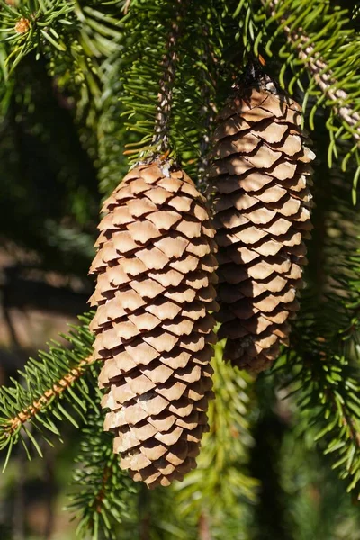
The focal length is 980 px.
How far away does the twig at x=47, y=397 sit from the point where this was shot?
1. 15 inches
2. 10 inches
3. 24 inches
=> 1
